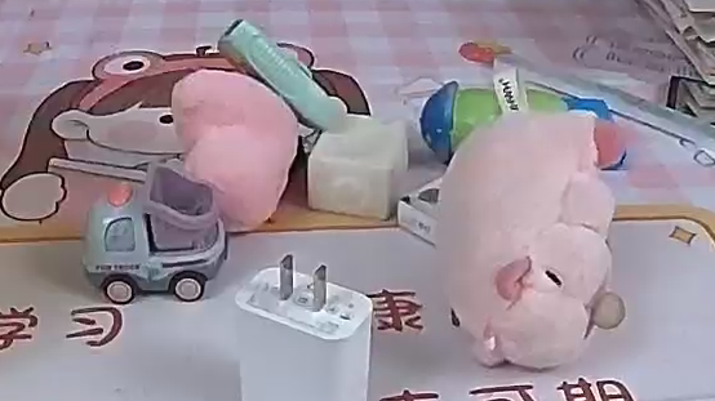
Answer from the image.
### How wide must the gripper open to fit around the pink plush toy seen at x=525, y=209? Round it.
Roughly 7 centimetres.

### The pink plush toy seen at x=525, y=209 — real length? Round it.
around 11 centimetres

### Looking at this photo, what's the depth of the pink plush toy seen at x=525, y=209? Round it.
Its depth is about 38 centimetres.

